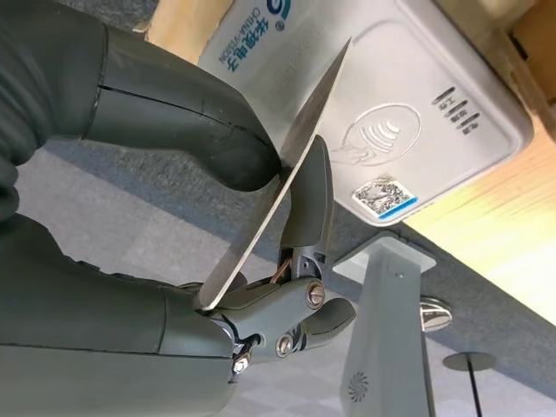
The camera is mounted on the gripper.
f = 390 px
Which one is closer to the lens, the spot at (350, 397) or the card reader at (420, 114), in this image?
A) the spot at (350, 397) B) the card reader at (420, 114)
B
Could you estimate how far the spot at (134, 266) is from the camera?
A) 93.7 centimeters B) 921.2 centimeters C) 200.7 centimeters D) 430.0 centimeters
C
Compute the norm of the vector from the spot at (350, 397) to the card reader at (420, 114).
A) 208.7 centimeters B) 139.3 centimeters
B
